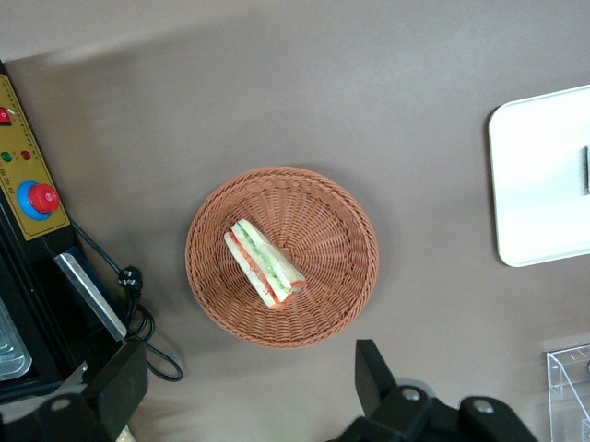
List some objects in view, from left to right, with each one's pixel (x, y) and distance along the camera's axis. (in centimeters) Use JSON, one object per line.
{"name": "black toaster oven", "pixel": [48, 330], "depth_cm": 48.1}
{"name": "sandwich", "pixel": [273, 276], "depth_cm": 49.2}
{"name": "brown wicker basket", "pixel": [309, 216], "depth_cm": 56.5}

